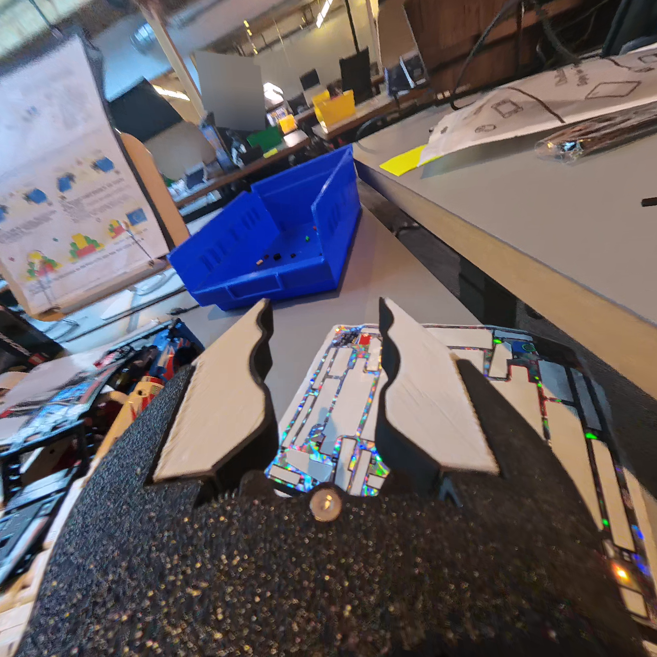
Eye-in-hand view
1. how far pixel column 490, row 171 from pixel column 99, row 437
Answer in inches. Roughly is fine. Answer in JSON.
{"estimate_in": 15}
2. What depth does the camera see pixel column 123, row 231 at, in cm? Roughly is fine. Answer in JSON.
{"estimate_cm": 49}
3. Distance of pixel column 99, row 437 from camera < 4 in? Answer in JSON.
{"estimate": false}
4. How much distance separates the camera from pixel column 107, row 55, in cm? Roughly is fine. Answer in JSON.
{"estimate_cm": 451}
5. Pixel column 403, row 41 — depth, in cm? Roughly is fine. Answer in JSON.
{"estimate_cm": 135}
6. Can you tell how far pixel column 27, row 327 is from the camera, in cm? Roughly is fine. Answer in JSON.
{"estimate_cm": 50}
